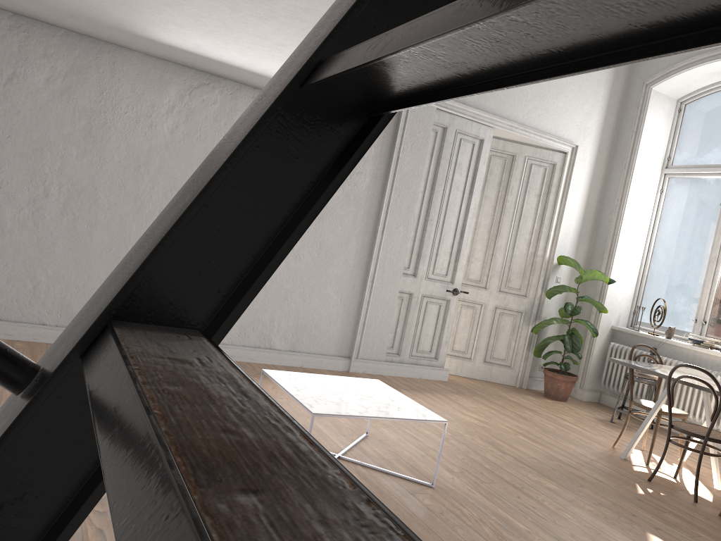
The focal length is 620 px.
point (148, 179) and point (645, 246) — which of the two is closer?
point (148, 179)

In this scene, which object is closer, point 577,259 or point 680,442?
point 680,442

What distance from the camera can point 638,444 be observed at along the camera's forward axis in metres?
5.70

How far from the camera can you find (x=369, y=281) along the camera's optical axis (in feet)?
20.7

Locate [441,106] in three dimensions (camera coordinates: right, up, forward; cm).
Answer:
(84, 174, 643)

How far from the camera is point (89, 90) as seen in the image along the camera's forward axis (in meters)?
4.98

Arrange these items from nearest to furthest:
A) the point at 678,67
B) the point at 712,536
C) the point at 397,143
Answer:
1. the point at 712,536
2. the point at 397,143
3. the point at 678,67

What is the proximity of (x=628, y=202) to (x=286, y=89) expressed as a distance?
299 inches

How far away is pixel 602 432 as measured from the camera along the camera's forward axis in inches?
232

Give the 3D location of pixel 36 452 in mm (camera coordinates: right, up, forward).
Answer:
(-223, -122, 431)

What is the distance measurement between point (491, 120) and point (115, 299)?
673cm

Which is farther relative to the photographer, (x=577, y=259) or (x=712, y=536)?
(x=577, y=259)

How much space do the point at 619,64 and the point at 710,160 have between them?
7.82 metres

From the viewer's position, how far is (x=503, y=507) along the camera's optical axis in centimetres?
349

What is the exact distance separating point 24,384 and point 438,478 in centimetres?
357

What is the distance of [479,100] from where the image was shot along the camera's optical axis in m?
6.63

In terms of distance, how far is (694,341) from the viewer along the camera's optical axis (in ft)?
21.6

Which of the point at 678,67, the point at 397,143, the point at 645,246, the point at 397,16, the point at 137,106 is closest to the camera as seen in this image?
the point at 397,16

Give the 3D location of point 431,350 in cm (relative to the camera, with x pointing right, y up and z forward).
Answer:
(77, -82, 683)

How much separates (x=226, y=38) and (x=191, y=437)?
438 centimetres

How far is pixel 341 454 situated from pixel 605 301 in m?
4.72

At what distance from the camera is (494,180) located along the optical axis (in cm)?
727

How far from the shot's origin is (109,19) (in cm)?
432
